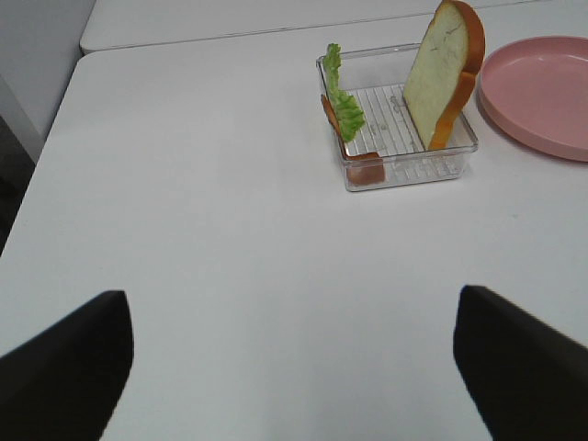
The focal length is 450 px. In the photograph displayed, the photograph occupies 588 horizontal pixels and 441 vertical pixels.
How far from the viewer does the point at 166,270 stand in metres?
0.43

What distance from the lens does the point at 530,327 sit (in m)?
0.09

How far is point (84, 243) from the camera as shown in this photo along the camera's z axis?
45.3 cm

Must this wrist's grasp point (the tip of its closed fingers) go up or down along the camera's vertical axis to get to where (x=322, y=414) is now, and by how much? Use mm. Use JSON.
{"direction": "down", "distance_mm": 125}

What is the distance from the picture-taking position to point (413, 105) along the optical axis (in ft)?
1.73

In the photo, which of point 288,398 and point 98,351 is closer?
point 98,351

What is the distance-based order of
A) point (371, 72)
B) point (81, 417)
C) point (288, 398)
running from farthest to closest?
point (371, 72) → point (288, 398) → point (81, 417)

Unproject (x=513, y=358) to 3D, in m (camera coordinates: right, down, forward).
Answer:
(0.046, 0.033, 0.094)

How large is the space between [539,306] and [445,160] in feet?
0.51

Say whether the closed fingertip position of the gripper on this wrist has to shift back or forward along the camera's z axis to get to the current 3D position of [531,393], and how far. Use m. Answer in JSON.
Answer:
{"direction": "back", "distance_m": 0.033}

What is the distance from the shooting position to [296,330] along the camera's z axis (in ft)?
1.24

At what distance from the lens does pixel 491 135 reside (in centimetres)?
51.5

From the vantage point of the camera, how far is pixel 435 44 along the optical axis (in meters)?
0.48

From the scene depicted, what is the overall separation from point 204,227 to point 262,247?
0.07 m

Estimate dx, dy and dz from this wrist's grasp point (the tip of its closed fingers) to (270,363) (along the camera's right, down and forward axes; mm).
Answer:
(-17, 97, 240)

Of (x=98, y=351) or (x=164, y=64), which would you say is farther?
(x=164, y=64)

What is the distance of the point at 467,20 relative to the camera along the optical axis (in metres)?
0.42

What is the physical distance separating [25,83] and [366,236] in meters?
0.44

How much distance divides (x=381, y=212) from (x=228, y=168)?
0.18 m

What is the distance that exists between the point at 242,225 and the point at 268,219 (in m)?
0.03

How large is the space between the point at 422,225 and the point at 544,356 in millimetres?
365

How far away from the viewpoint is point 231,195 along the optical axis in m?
0.48

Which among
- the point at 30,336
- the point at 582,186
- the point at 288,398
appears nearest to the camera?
the point at 288,398

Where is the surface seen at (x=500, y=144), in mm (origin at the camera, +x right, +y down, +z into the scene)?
(230, -62, 506)

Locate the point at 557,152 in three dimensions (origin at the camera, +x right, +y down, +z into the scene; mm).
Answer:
(273, -49, 472)

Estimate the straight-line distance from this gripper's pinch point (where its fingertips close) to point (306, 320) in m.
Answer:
0.27
